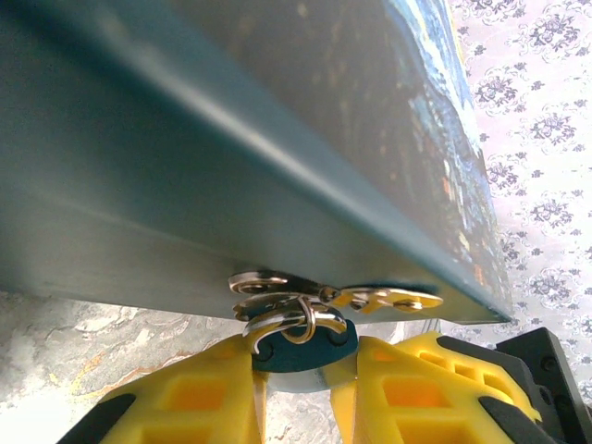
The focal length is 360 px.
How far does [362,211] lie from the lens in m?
0.045

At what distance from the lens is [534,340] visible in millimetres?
155

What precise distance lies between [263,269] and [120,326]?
0.256 ft

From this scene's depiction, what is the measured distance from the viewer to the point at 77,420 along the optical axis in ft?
0.339

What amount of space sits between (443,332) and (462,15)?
48.7 cm

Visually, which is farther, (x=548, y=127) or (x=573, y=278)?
(x=573, y=278)

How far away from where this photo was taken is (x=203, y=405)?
0.220 feet

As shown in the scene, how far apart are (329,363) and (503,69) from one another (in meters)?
0.530

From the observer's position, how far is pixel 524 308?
55.8 cm

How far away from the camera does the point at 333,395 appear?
11.8 centimetres

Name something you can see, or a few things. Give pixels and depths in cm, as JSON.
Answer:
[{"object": "silver hasp", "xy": [269, 282], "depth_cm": 6.6}, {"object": "box", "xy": [232, 139], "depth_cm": 3.1}, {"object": "padlock", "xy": [314, 347], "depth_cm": 8.1}, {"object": "table", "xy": [84, 338], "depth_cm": 10.5}, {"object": "thin silver shackle", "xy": [282, 319], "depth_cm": 7.0}]

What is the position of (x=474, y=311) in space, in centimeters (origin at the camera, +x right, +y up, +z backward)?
(4.5, -2.3, -9.4)

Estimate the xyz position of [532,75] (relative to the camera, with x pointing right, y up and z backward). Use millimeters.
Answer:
(299, 190, -463)

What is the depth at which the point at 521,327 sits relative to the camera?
1.874ft

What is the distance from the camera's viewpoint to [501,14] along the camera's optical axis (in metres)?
0.458

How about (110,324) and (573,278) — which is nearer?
(110,324)

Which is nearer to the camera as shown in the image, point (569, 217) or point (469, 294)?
point (469, 294)

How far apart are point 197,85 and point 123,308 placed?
0.356 feet
